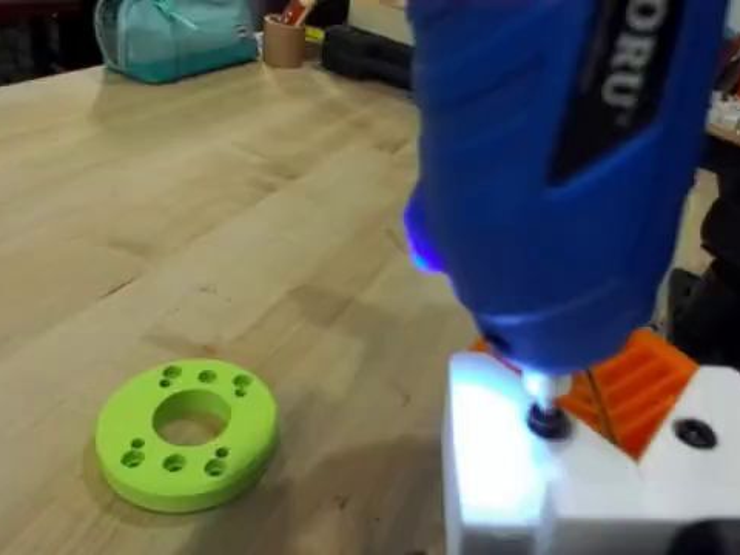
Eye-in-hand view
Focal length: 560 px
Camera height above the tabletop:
0.28 m
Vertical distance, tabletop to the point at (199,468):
0.02 m
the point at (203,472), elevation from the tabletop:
0.02 m
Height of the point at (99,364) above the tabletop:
0.00 m
